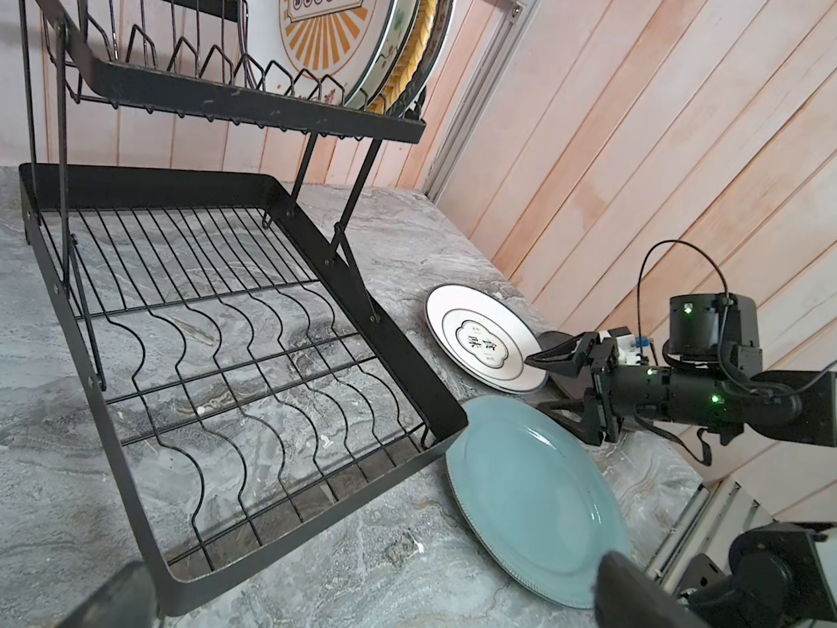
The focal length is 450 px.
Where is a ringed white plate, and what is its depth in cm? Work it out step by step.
Position in the image: (481, 332)
Opposite edges: (432, 292), (541, 385)
Size in pixels = sqrt((541 - 432)**2 + (385 - 292)**2) = 143 px
Actual size ~ 20.2 cm
Distance = focal length * actual size / size in pixels = 450 * 20.2 / 143 = 63.6 cm
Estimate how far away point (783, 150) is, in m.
0.600
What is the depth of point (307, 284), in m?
0.580
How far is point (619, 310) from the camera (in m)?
0.777
